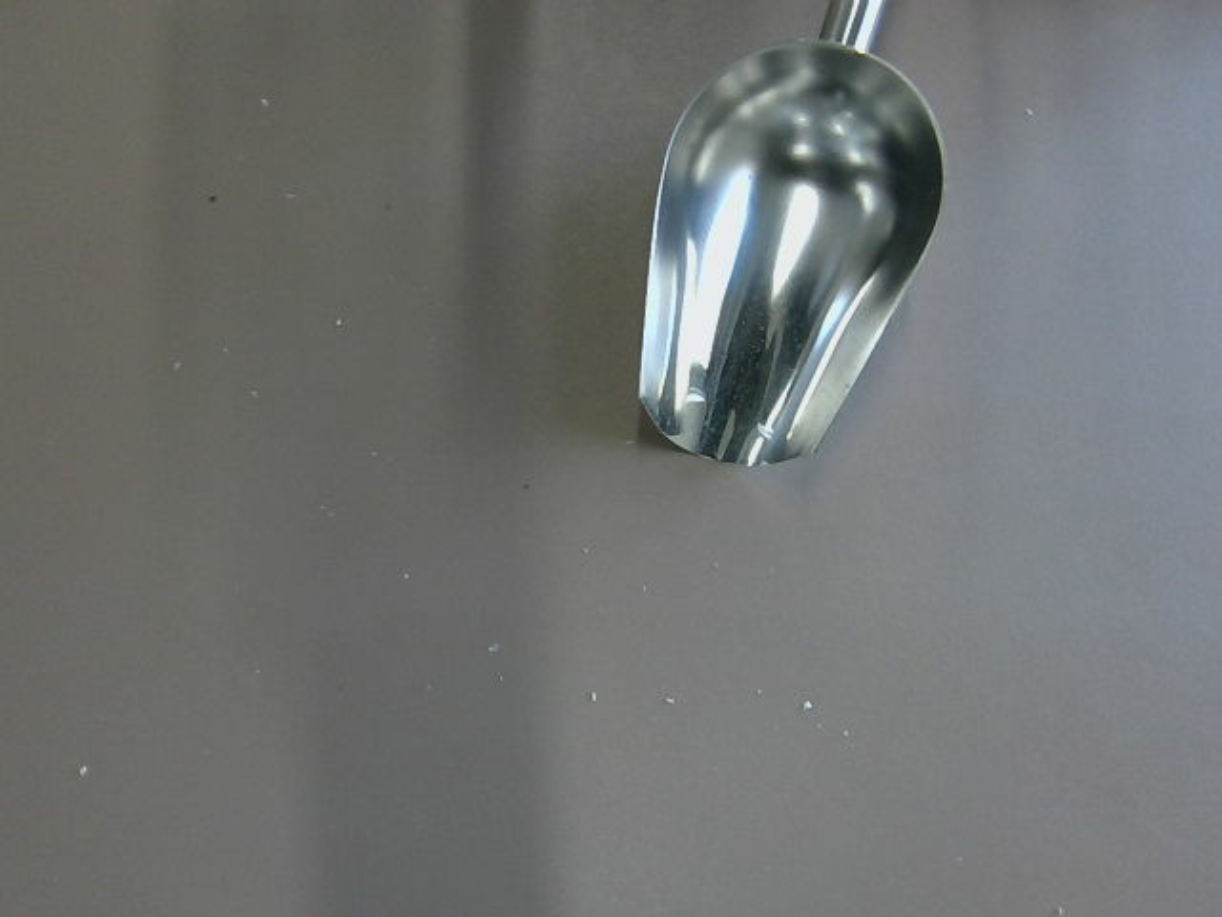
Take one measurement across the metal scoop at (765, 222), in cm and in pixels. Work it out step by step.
Actual size ~ 9.4 cm
Endpoints: (657, 201), (921, 254)
Size in pixels = sqrt((921 - 657)**2 + (254 - 201)**2) = 269 px
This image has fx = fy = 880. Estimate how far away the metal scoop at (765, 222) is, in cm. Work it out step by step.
Distance from the camera = focal length * actual size / size in pixels = 880 * 9.4 / 269 = 30.8 cm
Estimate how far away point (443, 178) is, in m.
0.34
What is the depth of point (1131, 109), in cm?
34.0
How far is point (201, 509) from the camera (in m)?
0.34
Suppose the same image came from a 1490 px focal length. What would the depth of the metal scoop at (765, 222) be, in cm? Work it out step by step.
Distance from the camera = focal length * actual size / size in pixels = 1490 * 9.4 / 269 = 52.1 cm
